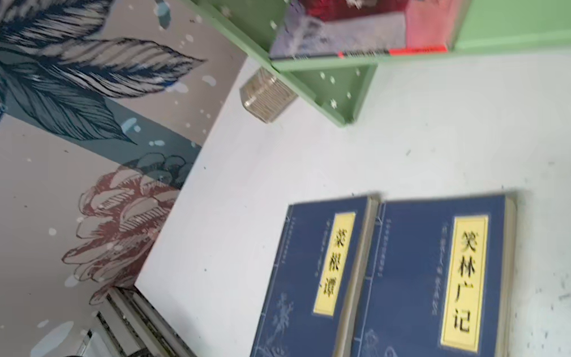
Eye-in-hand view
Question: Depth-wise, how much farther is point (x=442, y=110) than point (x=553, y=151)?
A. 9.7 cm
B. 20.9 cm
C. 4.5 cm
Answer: A.

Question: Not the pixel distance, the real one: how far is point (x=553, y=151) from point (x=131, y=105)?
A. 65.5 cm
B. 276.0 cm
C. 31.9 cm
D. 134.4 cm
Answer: A.

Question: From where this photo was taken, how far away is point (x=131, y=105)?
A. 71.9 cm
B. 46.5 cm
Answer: A.

